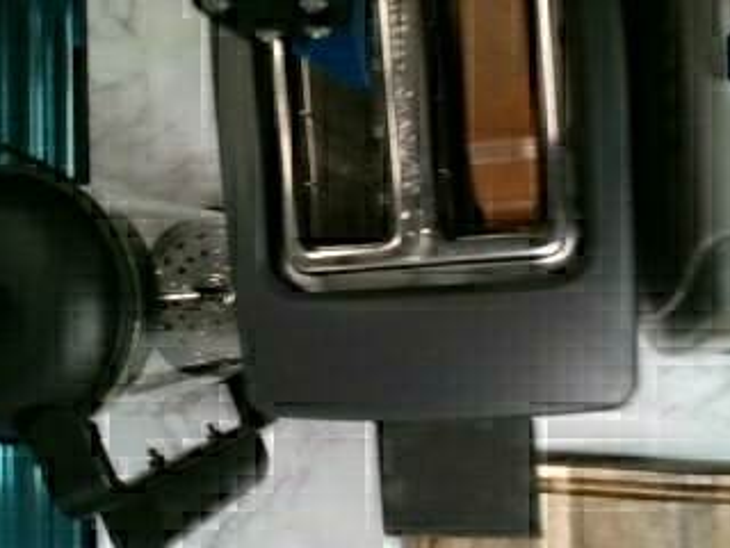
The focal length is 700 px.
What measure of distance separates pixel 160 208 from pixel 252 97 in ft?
0.33

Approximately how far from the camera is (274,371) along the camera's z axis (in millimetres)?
239

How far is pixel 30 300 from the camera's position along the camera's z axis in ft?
0.80

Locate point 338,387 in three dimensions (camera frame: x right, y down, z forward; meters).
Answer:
(-0.009, 0.037, 0.233)

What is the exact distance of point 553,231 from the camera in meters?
0.22

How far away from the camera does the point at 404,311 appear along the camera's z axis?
8.99 inches

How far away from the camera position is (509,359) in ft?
0.72

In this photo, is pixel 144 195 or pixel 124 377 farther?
pixel 144 195

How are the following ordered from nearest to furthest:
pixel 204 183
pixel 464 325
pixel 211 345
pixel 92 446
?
pixel 464 325
pixel 92 446
pixel 211 345
pixel 204 183

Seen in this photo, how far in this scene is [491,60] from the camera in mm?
200

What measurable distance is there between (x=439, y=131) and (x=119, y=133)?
0.30 meters

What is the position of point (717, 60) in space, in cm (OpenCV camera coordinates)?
(9.2, -5.6, 18.0)

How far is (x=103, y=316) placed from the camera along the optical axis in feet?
0.80

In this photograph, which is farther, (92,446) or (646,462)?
(646,462)

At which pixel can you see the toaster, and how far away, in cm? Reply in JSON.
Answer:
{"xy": [434, 343], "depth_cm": 22.5}

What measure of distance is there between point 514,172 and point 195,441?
318 millimetres

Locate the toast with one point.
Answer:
(498,113)

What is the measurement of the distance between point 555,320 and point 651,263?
5.2cm

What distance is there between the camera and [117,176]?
463mm
